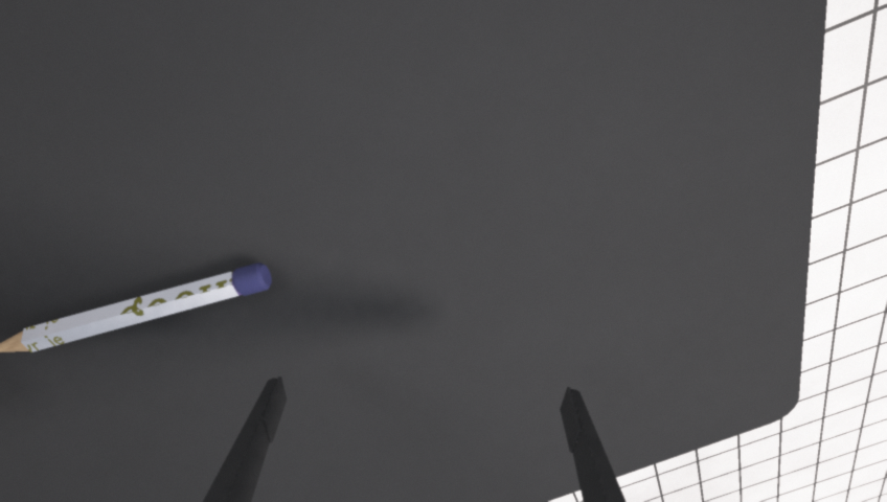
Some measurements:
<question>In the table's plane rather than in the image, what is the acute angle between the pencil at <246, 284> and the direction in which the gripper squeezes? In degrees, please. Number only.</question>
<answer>16</answer>
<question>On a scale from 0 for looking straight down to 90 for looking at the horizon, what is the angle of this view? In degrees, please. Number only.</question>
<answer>32</answer>
